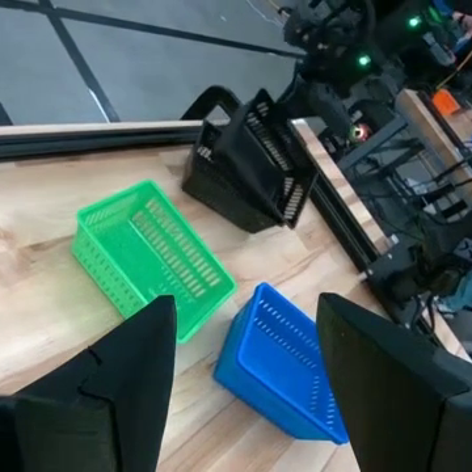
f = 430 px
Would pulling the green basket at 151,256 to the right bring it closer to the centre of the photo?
yes
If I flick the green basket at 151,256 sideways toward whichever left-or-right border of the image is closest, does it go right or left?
left
